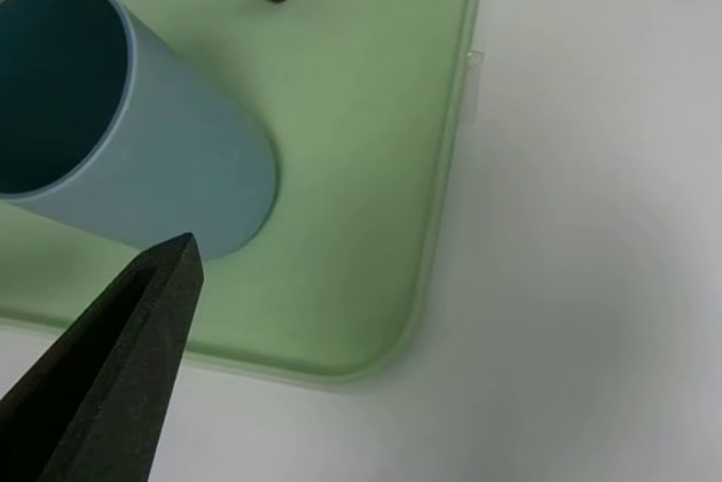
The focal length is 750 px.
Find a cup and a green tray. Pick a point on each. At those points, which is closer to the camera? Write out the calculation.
Cup: at (120, 133), depth ≈ 21.0 cm
Green tray: at (339, 62), depth ≈ 31.4 cm
Depths: 21.0 < 31.4
Answer: cup
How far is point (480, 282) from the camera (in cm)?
28.1
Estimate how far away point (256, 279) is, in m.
0.31
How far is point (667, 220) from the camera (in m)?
0.27
